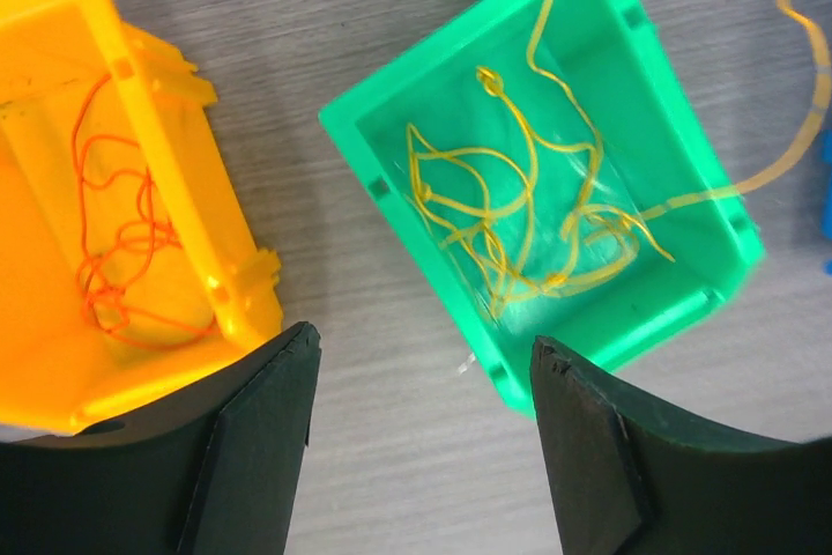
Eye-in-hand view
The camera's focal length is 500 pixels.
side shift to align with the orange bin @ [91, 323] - left: 7.2 inches
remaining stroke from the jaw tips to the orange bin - 2.9 inches
